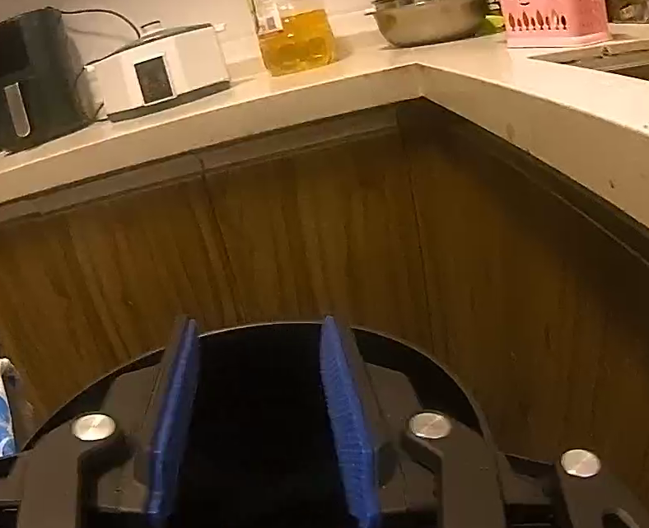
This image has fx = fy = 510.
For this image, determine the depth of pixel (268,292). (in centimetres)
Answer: approx. 80.2 cm
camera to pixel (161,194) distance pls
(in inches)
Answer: approx. 28.6 in
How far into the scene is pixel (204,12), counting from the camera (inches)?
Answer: approx. 42.8 in
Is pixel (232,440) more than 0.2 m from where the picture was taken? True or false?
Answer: true
